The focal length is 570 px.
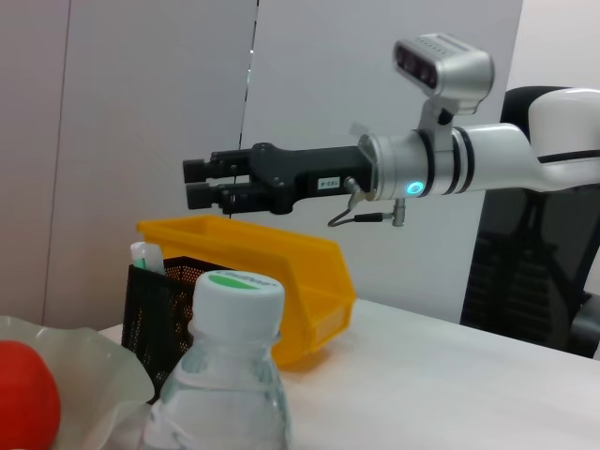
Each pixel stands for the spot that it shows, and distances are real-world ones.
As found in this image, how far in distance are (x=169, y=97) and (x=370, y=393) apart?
0.441 m

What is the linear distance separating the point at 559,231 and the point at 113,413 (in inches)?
61.75

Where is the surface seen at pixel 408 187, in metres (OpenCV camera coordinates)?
(0.092, -0.032, 0.458)

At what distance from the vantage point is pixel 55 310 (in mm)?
619

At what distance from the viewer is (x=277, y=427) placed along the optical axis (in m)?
0.200

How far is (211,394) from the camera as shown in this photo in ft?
0.626

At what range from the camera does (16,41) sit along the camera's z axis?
20.03 inches

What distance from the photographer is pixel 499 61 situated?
827 mm

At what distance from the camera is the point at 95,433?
36.6 centimetres

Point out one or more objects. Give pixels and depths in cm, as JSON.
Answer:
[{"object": "bottle", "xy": [230, 376], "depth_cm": 19.2}]

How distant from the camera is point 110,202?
66.8 cm

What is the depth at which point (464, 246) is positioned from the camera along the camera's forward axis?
86.7cm

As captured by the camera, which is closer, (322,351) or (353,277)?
(322,351)

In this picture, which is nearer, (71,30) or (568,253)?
(71,30)

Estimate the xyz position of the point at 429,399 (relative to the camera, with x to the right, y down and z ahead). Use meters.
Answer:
(0.132, 0.167, 0.555)

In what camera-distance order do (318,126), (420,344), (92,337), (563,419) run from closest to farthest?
(92,337), (563,419), (420,344), (318,126)

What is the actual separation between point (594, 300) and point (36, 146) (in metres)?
1.301

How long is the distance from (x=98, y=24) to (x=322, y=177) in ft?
1.049
